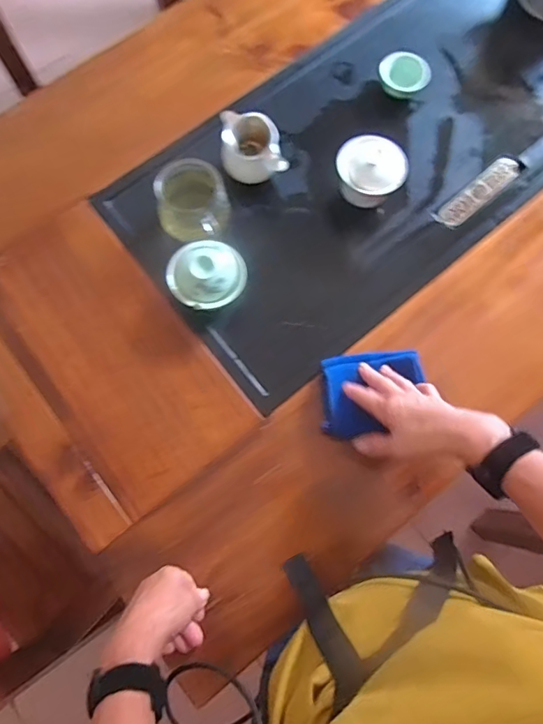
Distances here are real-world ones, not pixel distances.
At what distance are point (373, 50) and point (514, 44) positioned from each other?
225 millimetres

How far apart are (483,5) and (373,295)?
488 mm

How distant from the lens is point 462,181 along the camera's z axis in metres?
0.70

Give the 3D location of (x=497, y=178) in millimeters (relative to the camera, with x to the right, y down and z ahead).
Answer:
(324, -264, 699)

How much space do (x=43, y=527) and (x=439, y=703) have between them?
824mm

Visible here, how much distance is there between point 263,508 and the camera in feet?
1.94

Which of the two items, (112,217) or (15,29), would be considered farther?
(15,29)

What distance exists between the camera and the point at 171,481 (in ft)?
1.93

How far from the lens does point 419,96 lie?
73.9 centimetres

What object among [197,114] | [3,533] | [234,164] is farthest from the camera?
[3,533]

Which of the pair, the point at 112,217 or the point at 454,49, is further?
the point at 454,49

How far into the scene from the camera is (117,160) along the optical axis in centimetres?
71.8

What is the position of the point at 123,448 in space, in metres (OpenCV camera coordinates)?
(-0.179, 0.105, 0.591)

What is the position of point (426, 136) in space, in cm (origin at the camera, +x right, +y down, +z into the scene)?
(22.7, -33.2, 71.5)

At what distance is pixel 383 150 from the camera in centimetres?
63.2

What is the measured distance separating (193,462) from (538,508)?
37.0 cm

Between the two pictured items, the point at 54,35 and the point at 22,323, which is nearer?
the point at 22,323

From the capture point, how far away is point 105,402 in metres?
0.60

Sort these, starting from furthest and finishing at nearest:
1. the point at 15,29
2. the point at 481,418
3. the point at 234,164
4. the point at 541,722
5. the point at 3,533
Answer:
the point at 15,29, the point at 3,533, the point at 234,164, the point at 481,418, the point at 541,722

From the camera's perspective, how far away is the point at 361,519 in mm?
586

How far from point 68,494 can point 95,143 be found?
0.50 m

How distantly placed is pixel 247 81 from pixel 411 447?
0.59m

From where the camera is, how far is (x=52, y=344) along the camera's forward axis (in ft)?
2.02
